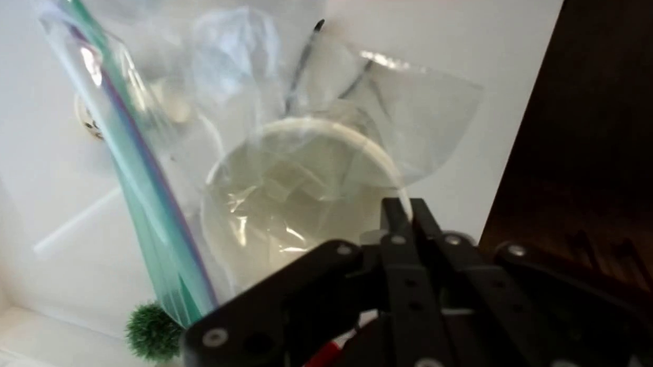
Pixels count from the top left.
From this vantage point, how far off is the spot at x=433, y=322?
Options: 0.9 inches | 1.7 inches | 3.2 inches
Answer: 3.2 inches
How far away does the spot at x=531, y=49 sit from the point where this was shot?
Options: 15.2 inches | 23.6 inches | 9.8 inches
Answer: 15.2 inches
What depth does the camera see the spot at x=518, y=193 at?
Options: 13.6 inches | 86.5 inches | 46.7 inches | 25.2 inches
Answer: 46.7 inches
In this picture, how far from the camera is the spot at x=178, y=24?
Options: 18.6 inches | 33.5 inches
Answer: 18.6 inches
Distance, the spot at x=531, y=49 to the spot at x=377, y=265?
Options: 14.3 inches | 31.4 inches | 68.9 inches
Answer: 14.3 inches
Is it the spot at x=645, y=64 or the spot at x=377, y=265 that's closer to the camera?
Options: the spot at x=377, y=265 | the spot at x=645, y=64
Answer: the spot at x=377, y=265
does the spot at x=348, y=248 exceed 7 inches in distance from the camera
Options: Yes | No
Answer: No
